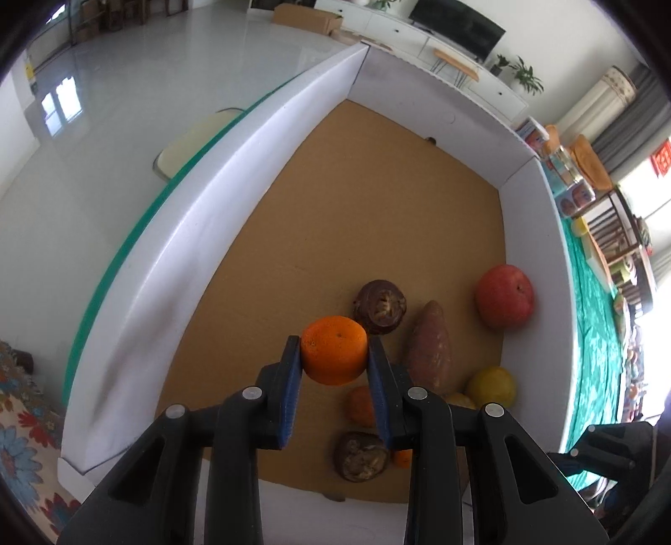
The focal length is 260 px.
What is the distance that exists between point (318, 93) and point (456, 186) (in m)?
0.221

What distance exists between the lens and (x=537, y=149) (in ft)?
1.201

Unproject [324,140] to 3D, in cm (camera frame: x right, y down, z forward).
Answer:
(-0.8, -15.6, 26.6)

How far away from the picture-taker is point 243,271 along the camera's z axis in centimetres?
18.9

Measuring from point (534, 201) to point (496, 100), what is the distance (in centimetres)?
271.5

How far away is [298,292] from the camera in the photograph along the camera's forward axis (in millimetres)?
197

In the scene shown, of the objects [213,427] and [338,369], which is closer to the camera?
[213,427]

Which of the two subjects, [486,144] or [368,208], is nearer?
[368,208]

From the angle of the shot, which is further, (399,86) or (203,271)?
(399,86)

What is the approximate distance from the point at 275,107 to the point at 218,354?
16.7cm

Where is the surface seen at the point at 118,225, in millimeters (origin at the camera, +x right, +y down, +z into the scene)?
(-241, -59, 215)

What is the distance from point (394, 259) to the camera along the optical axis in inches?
9.19

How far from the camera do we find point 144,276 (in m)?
0.082

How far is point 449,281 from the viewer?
245 millimetres

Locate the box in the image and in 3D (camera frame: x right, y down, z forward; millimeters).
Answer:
(542, 234), at (249, -51, 230)

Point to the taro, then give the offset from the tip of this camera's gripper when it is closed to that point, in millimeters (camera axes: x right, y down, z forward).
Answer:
[379,307], offset (34, -13, 54)

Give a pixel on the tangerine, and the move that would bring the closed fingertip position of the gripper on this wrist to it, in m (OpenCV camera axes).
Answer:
[333, 351], offset (0.001, -0.004, -0.026)

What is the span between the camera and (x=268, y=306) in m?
0.187

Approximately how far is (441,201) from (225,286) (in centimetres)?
25.5

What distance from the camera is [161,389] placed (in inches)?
5.49
